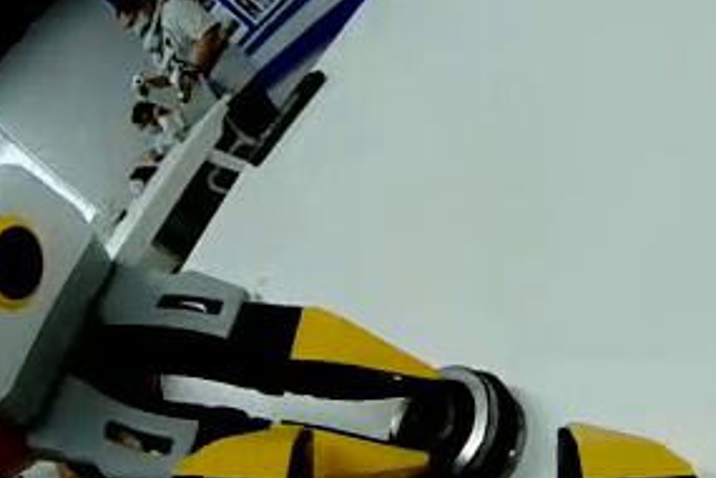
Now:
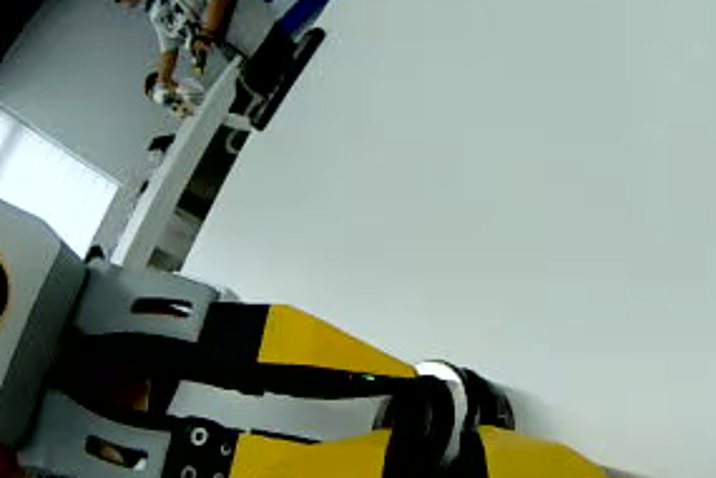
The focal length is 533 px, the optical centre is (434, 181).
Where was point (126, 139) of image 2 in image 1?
[107, 166]
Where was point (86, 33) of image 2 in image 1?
[76, 56]
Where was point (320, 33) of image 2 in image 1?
[320, 77]
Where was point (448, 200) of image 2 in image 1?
[457, 233]
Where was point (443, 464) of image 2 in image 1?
[460, 461]
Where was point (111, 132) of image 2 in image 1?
[93, 157]
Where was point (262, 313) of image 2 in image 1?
[294, 314]
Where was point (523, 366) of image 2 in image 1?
[532, 376]
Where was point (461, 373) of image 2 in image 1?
[482, 377]
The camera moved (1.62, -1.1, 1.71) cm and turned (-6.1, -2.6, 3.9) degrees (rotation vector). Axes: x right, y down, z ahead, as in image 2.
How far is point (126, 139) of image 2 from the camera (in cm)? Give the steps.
Same point in image 1: (107, 166)
Lens distortion: too large to triangulate
Estimated depth ~ 387.5 cm
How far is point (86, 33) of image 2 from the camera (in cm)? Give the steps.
Same point in image 1: (76, 56)
Lens distortion: too large to triangulate
Estimated depth ~ 377.7 cm
